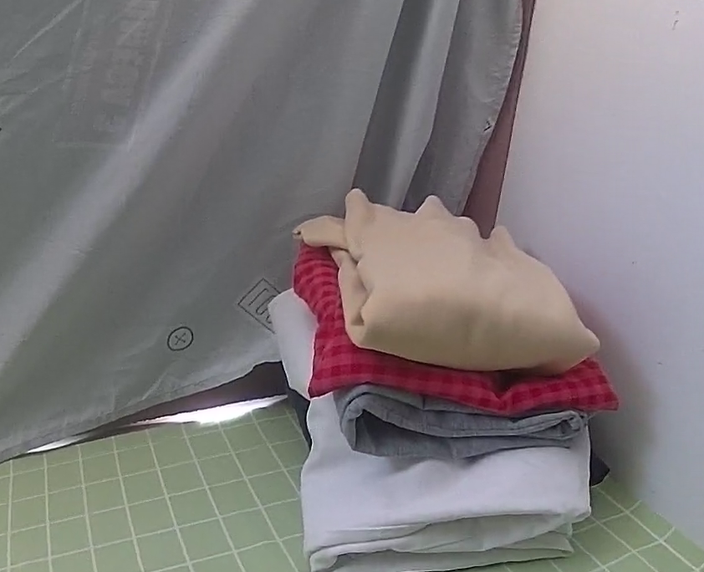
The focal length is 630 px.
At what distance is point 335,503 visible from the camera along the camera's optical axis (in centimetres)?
43.6

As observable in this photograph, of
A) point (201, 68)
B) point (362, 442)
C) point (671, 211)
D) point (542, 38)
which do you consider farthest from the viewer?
point (542, 38)

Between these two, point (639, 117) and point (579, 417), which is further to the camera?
point (639, 117)

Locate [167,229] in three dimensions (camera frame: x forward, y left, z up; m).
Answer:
(0.571, 0.173, 0.059)

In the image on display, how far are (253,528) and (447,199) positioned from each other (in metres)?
0.398

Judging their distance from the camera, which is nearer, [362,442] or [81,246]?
[362,442]

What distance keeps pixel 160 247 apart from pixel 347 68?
0.782 feet

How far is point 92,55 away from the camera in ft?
1.577

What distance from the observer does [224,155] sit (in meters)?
0.566

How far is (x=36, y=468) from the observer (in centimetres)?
54.5

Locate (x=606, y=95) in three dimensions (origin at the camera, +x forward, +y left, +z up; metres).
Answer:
(0.528, -0.222, 0.188)

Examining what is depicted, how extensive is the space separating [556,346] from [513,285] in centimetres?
5.5

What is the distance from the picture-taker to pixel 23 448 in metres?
0.561

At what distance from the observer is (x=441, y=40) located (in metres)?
0.587

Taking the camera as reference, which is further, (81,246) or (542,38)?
(542,38)

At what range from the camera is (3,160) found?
48.3 cm

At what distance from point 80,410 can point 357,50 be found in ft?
1.429

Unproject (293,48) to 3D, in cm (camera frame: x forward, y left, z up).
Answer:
(54.7, 6.0, 22.2)

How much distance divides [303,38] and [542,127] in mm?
256

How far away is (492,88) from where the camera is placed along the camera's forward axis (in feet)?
2.103

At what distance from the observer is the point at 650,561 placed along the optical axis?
1.411ft

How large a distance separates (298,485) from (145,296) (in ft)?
0.772

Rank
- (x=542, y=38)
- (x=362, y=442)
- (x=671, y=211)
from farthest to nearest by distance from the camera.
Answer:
1. (x=542, y=38)
2. (x=671, y=211)
3. (x=362, y=442)
